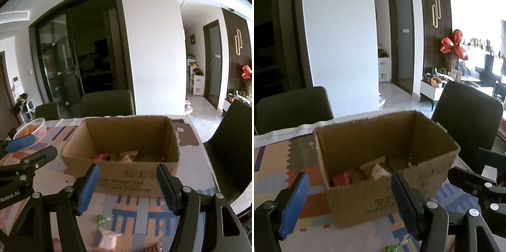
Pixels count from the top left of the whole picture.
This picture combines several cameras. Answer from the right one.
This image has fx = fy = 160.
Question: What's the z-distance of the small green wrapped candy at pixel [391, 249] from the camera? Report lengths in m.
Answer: 0.205 meters

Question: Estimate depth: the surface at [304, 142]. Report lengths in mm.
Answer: 481 millimeters

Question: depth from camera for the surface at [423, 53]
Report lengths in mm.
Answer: 2285 millimeters

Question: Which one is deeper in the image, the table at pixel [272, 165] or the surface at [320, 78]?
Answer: the surface at [320, 78]

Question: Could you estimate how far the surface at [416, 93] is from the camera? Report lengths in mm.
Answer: 2789 millimeters

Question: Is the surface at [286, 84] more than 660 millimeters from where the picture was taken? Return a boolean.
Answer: true

